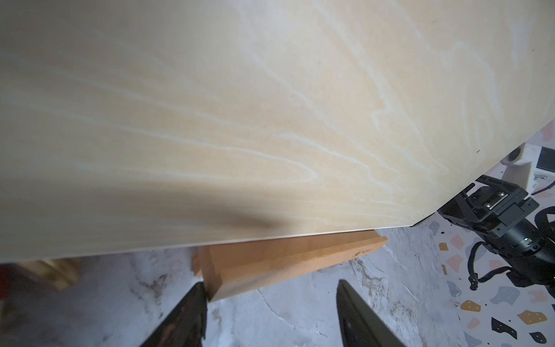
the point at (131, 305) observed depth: 108 millimetres
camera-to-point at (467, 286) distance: 519 millimetres
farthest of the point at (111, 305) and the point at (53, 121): the point at (111, 305)
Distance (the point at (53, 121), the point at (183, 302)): 70 millimetres
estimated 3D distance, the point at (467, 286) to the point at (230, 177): 745 millimetres
